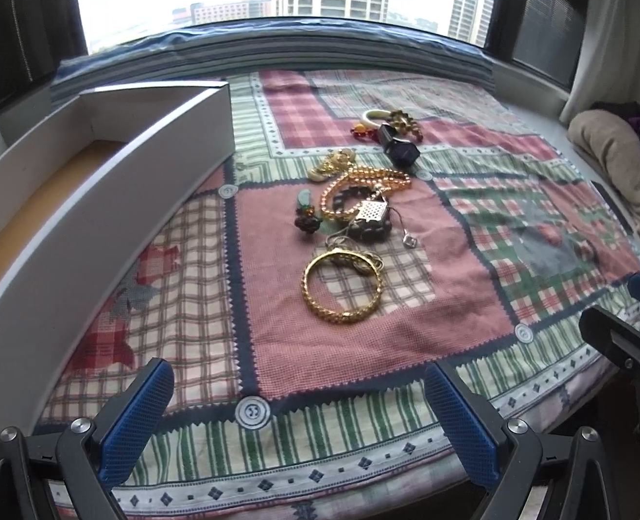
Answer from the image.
From this vantage point, how far off is the long white box at 57,227? Answer in cm. Leave out the unit.

15.0

Please identify which of the patchwork cloth at 470,266 and the black watch at 402,149 is nearest the camera.

patchwork cloth

Tell me the distance from the viewpoint to the surface at 176,419. Answer in cm. Leave out the unit.

16.3

Give me the depth of the surface at 400,143. Answer in cm. Leave out the unit.

35.4

Need depth of the surface at 368,473 from the camera. Answer in cm. Leave out the unit.

16.0

Find the distance between the surface at 72,405 and the camera. Answer in cm. Leave out the unit.

15.5

Under 4 cm from the camera, the surface at 477,433?

No

